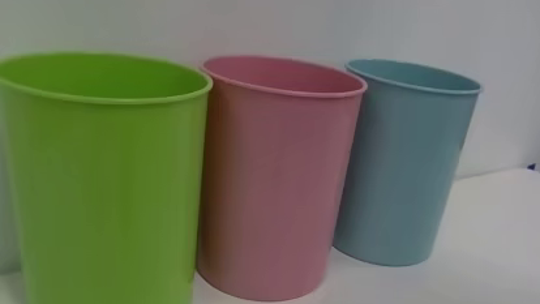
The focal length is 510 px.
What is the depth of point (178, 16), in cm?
51.2
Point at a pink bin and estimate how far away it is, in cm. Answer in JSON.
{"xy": [277, 157], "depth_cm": 46.4}
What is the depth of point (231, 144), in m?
0.467
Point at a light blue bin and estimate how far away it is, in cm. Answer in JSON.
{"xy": [410, 136], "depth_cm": 56.2}
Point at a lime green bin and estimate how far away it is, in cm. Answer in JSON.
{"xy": [105, 180], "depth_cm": 37.3}
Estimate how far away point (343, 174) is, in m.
0.526
